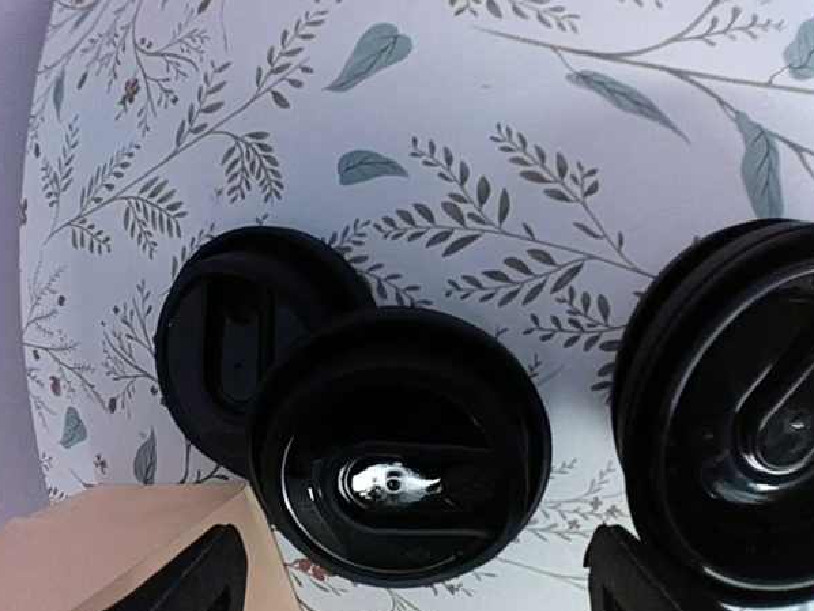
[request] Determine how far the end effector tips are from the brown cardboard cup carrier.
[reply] 10.5 cm
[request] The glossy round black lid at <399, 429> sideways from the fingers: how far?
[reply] 0.4 cm left
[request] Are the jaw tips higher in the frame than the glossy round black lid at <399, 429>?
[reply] No
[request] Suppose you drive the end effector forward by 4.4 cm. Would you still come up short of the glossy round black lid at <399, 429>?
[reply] No
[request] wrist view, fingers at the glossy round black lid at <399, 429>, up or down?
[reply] Up
